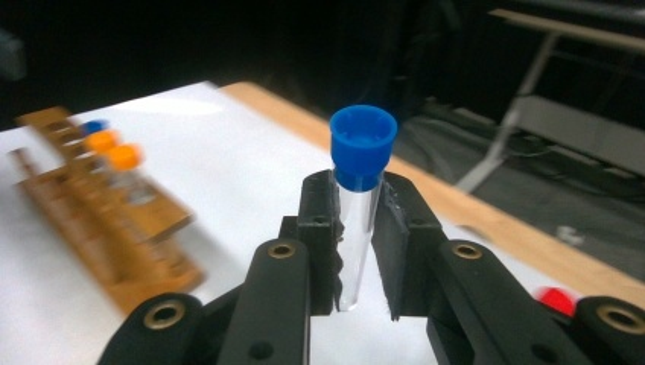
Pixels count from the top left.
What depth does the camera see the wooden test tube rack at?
30.4 centimetres
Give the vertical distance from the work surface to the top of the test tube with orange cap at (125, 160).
12.6 centimetres
